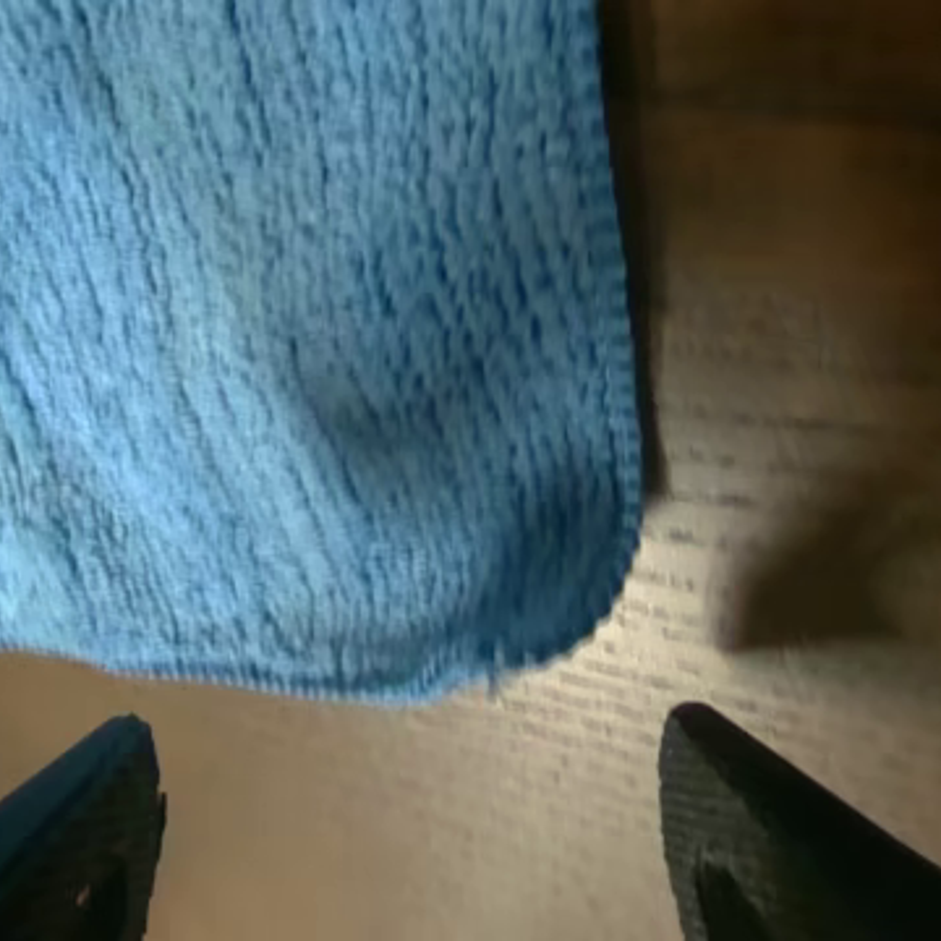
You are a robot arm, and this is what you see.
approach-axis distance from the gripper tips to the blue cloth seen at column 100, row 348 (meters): 0.044
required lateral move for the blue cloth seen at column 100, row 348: left
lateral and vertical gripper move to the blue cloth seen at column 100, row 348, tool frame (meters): left 0.042, up 0.036
